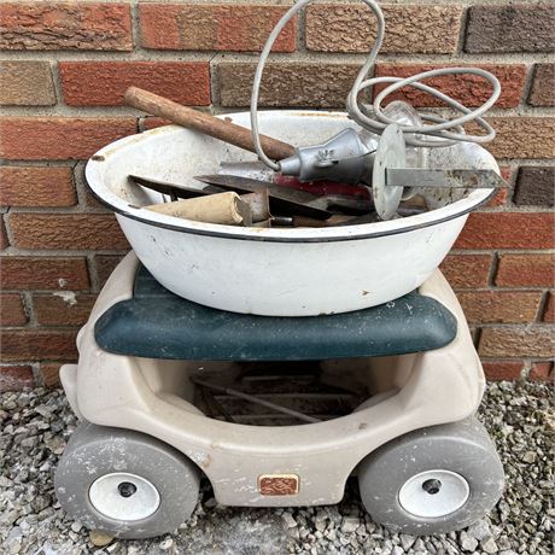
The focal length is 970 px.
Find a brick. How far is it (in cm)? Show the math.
Pixel: (397, 28)
Opposite edges: (307, 28), (459, 29)
Size in the image = √((459 − 307)² + (29 − 28)²) = 152 px
True size ≈ 20.5 cm
Depth = focal length × true size ÷ size in the image = 970 × 20.5 ÷ 152 = 130.8 cm
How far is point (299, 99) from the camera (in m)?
1.354
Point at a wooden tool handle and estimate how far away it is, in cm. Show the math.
Pixel: (204, 123)
Opposite edges: (126, 94), (292, 155)
Size in the image = √((292 − 126)² + (155 − 94)²) = 177 px
True size ≈ 22.7 cm
Depth = focal length × true size ÷ size in the image = 970 × 22.7 ÷ 177 = 124.4 cm
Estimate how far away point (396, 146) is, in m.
1.100
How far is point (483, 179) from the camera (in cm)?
106.7
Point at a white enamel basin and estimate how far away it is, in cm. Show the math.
Pixel: (274, 252)
Opposite edges: (93, 191), (448, 249)
Size in the image = √((448 − 93)² + (249 − 191)²) = 360 px
True size ≈ 40.3 cm
Depth = focal length × true size ÷ size in the image = 970 × 40.3 ÷ 360 = 108.6 cm
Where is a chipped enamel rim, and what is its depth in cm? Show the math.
Pixel: (266, 234)
Opposite edges: (88, 180), (486, 202)
Size in the image = √((486 − 88)² + (202 − 180)²) = 399 px
True size ≈ 42.8 cm
Depth = focal length × true size ÷ size in the image = 970 × 42.8 ÷ 399 = 104.1 cm
